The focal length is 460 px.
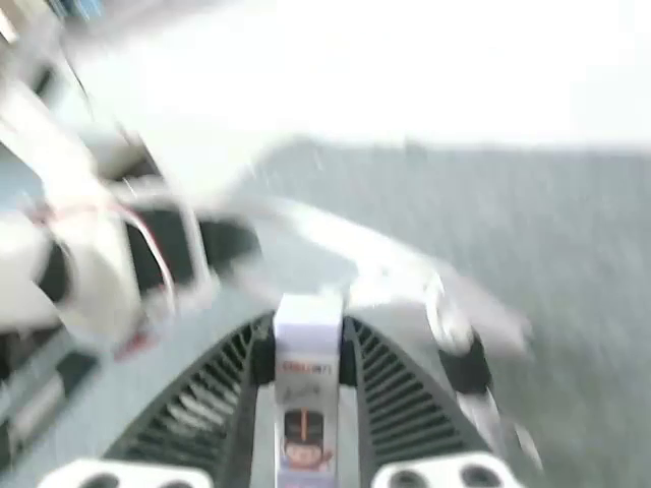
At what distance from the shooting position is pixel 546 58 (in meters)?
0.498

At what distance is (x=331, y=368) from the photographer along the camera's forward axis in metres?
0.121

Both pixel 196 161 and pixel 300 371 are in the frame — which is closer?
pixel 300 371

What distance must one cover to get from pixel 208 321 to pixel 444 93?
0.409 metres

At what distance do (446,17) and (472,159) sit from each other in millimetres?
169

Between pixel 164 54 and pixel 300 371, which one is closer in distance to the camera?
pixel 300 371

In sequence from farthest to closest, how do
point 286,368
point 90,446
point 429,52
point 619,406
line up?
point 429,52
point 90,446
point 619,406
point 286,368

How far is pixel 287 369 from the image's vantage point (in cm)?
12.1

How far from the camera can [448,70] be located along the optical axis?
57.0cm

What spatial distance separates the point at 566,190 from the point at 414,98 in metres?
0.243

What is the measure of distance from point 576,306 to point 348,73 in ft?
1.442

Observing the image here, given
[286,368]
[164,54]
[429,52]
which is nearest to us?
[286,368]

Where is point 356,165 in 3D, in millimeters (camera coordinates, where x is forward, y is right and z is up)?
(676, 32, 118)

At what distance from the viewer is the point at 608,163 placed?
1.608 feet

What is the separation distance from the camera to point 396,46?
581mm

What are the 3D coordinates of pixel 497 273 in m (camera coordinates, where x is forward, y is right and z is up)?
(0.440, 0.156, -0.028)

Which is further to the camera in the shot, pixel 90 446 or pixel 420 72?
pixel 420 72

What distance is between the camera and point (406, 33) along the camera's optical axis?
1.838 ft

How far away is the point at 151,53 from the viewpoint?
2.789 ft

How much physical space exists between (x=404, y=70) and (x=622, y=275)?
14.35 inches

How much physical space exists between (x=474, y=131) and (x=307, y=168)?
256 mm

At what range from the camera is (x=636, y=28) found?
43.4cm

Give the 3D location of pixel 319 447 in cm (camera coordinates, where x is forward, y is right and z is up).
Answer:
(12.8, -0.4, -5.7)
